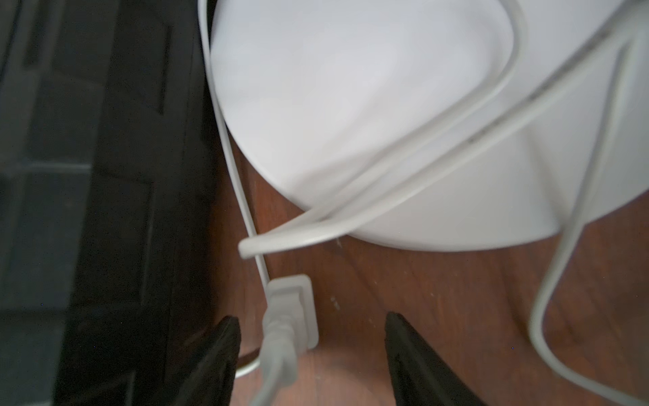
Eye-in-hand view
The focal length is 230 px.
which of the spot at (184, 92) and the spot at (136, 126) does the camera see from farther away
the spot at (184, 92)
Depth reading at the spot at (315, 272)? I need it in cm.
approximately 11.2cm
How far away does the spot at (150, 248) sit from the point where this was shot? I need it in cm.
approximately 8.2cm
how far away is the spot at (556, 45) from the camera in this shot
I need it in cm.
approximately 8.1cm
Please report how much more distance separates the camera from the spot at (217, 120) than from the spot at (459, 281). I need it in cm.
approximately 2.0cm
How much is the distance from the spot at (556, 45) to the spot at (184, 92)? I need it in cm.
approximately 14.7cm
